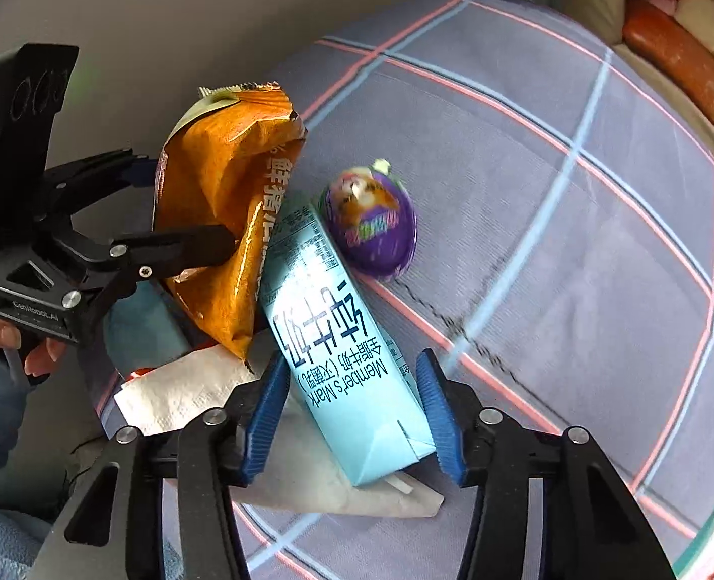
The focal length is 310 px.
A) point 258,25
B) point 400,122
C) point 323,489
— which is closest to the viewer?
point 323,489

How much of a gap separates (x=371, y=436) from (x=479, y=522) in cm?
6.1

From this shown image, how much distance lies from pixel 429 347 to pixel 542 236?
0.09m

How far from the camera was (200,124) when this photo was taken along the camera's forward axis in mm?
107

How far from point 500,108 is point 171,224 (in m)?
0.22

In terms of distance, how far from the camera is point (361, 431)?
0.334ft

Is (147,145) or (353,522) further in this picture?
(147,145)

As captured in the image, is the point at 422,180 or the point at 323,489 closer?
the point at 323,489

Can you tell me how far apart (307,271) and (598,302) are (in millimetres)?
158

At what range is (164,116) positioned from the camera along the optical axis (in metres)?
0.27

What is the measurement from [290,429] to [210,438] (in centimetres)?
4.9

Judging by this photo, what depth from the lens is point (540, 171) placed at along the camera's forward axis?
15.8cm

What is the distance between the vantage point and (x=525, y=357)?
0.14m

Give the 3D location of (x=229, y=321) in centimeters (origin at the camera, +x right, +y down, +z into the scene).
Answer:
(-4.9, 1.3, 11.3)

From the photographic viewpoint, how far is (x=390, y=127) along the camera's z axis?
7.21 inches

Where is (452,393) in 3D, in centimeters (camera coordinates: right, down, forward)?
(2.9, 3.2, 8.8)

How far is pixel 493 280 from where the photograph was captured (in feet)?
0.50

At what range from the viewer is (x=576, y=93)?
16.5cm

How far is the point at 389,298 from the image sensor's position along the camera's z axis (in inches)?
6.31

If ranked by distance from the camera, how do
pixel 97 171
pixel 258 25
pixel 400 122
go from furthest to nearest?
1. pixel 258 25
2. pixel 400 122
3. pixel 97 171

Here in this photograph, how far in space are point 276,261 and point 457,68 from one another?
0.672 feet

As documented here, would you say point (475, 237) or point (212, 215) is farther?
point (475, 237)

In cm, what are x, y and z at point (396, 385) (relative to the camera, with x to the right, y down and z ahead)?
(1.4, 3.3, 10.3)
